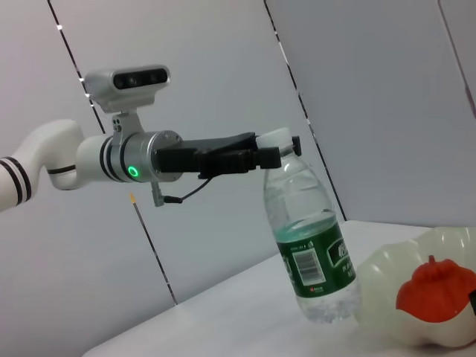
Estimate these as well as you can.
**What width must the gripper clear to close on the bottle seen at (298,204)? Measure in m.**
0.063

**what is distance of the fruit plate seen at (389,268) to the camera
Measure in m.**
0.560

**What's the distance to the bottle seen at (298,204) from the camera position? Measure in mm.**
423

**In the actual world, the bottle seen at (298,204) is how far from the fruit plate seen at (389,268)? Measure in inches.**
8.1

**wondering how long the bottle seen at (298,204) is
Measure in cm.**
19.2

